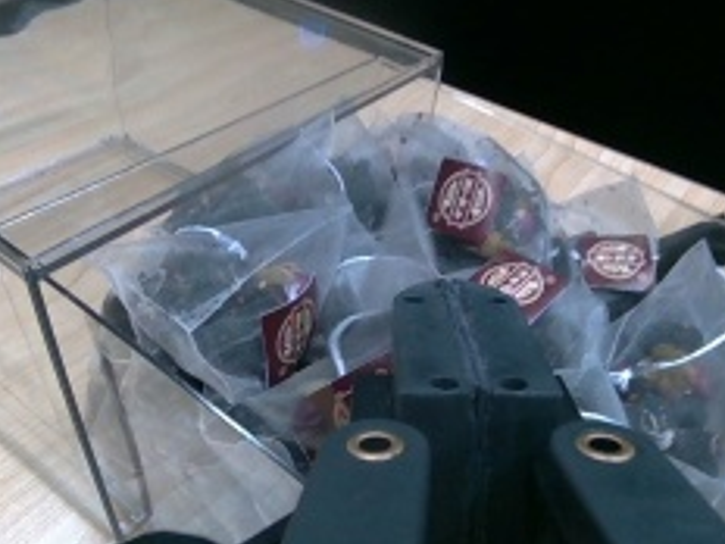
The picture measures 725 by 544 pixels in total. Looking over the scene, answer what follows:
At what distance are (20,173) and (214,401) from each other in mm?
257

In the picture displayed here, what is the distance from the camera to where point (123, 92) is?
13.84 inches

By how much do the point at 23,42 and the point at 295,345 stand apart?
238 mm

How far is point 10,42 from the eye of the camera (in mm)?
299

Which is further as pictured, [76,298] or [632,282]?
[632,282]

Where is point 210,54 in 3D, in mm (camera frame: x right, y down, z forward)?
(-65, -93, 297)

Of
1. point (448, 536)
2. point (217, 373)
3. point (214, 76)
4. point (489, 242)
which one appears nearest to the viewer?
point (448, 536)

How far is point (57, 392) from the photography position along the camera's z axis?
0.159m

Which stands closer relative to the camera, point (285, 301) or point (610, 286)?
point (285, 301)

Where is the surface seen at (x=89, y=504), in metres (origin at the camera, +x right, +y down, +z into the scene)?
(-0.083, 0.071, 0.205)

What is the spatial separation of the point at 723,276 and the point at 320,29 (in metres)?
0.163

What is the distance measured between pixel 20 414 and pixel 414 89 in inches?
6.07

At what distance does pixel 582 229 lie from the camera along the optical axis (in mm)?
204

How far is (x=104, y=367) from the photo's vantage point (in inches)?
5.95

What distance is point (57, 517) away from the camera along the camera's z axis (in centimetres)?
20.9

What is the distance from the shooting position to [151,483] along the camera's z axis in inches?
6.93

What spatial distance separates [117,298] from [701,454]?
131 mm

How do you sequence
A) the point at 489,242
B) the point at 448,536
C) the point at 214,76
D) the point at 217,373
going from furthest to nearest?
1. the point at 214,76
2. the point at 489,242
3. the point at 217,373
4. the point at 448,536

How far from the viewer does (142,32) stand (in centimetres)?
31.9

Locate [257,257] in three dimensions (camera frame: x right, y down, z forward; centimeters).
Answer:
(-2.2, -0.3, 14.6)

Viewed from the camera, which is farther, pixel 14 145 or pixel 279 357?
pixel 14 145

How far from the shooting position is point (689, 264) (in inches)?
6.32

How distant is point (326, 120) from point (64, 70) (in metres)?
0.197
